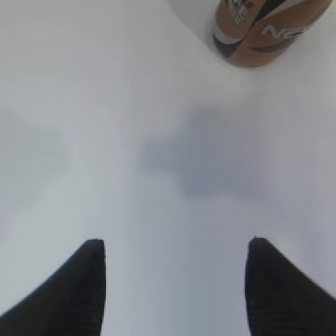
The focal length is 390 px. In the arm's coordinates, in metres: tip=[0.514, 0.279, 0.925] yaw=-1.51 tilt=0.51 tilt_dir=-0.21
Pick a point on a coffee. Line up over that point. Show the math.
Coffee: at (271, 23)
Spot straight below the gripper: (139, 236)
Error right in the image ~ 0.069 m
Error up in the image ~ 0.126 m
Image right, in the arm's axes = (cos(yaw), sin(yaw)) = (cos(-1.51), sin(-1.51)) = (0.061, -0.998)
Image up, in the arm's axes = (-sin(yaw), cos(yaw)) = (0.998, 0.061)
Move = error right * image right + error up * image up = 0.069 * (0.061, -0.998) + 0.126 * (0.998, 0.061) = (0.130, -0.061) m
Goal = tip + move = (0.514, 0.279) + (0.130, -0.061) = (0.644, 0.218) m
Length of the move = sqrt(0.130**2 + (-0.061)**2) = 0.144 m
Lined up to begin with (within 0.02 m)? 0.144 >= 0.02, so no
